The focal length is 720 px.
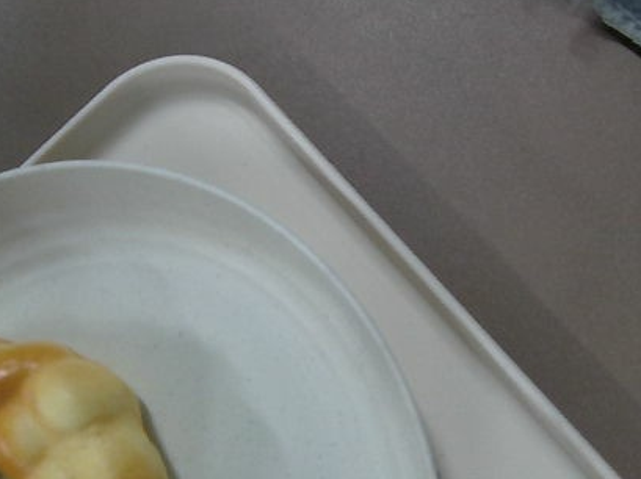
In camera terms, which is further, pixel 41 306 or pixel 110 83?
pixel 110 83

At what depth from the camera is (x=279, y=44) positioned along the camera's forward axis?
0.225 metres

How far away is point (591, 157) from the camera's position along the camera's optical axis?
0.198 metres

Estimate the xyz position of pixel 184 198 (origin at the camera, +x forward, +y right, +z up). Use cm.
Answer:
(19.4, -3.6, 1.1)

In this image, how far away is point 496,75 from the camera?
20.8cm

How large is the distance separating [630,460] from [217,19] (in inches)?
6.95

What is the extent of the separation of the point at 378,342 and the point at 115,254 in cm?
7.9

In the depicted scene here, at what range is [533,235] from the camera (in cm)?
19.9

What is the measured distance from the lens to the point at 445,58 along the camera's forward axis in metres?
0.212

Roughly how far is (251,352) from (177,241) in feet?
0.120

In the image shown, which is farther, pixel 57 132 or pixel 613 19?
pixel 57 132

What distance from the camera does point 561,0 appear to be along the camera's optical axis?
8.10 inches

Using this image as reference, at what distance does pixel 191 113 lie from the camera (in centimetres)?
22.7

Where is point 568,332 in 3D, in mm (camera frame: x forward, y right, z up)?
(194, 66, -25)

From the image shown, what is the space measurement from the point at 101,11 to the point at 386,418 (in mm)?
163

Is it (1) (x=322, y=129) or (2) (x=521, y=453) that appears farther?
(1) (x=322, y=129)

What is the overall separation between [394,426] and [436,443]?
0.070 ft

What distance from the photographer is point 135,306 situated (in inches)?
7.97

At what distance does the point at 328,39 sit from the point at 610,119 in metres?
0.087

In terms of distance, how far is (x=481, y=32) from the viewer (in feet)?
0.691

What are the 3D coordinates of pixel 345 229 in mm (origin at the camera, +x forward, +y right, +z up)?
(210, 7, 3)
